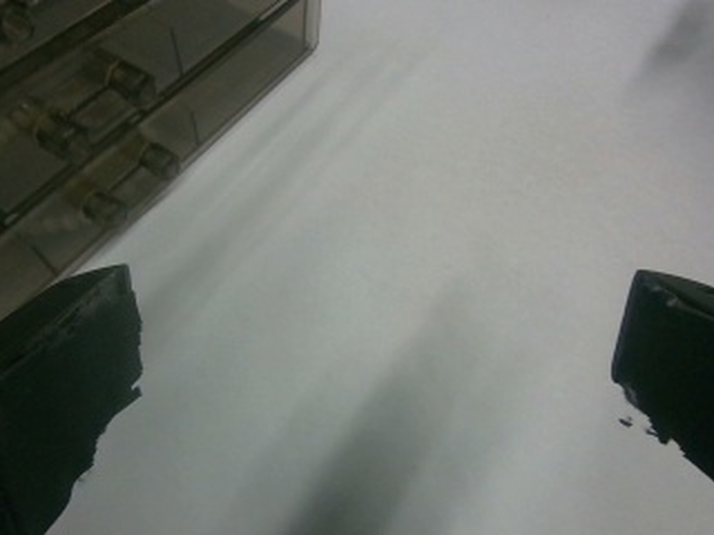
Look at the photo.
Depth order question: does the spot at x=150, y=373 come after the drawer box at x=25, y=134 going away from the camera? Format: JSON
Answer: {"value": true}
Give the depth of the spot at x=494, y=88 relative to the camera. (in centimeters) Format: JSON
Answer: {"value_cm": 22.8}
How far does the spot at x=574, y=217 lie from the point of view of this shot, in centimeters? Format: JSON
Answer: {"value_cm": 19.7}
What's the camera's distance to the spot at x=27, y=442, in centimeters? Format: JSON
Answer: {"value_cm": 5.9}
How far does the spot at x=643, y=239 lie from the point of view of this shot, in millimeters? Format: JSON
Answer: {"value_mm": 196}
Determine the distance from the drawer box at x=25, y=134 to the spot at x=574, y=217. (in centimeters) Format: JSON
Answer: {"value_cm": 18.9}
